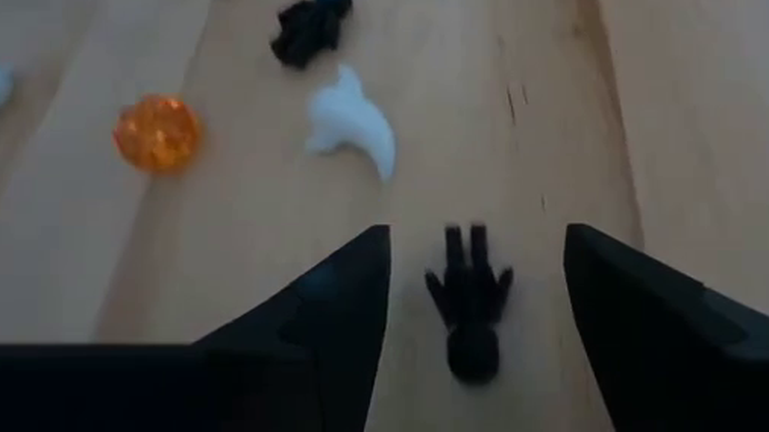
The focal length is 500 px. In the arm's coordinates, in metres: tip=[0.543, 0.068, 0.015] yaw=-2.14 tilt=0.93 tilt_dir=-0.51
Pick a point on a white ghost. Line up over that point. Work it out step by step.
White ghost: pixel (351, 120)
Spot straight below the gripper: (476, 270)
Gap right in the image: about -0.034 m
Gap up in the image: about 0.045 m
Image right, in the arm's axes = (cos(yaw), sin(yaw)) = (cos(-2.14), sin(-2.14)) = (-0.539, -0.842)
Image up, in the arm's axes = (-sin(yaw), cos(yaw)) = (0.842, -0.539)
Move = gap right * image right + gap up * image up = -0.034 * (-0.539, -0.842) + 0.045 * (0.842, -0.539) = (0.056, 0.004) m
Goal = tip + move = (0.543, 0.068) + (0.056, 0.004) = (0.599, 0.072) m
Distance to move = sqrt(0.056^2 + 0.004^2) = 0.056 m
Lined up before the move (within 0.02 m)? 0.056 >= 0.02, so no
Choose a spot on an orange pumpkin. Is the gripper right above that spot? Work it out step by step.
Orange pumpkin: pixel (156, 135)
Spot straight below the gripper: (476, 270)
Gap right in the image: about -0.093 m
Gap up in the image: about 0.043 m
Image right, in the arm's axes = (cos(yaw), sin(yaw)) = (cos(-2.14), sin(-2.14)) = (-0.539, -0.842)
Image up, in the arm's axes = (-sin(yaw), cos(yaw)) = (0.842, -0.539)
Move = gap right * image right + gap up * image up = -0.093 * (-0.539, -0.842) + 0.043 * (0.842, -0.539) = (0.086, 0.055) m
Goal = tip + move = (0.543, 0.068) + (0.086, 0.055) = (0.629, 0.123) m
Distance to move = sqrt(0.086^2 + 0.055^2) = 0.102 m
Lined up (within 0.02 m)? 0.102 >= 0.02, so no
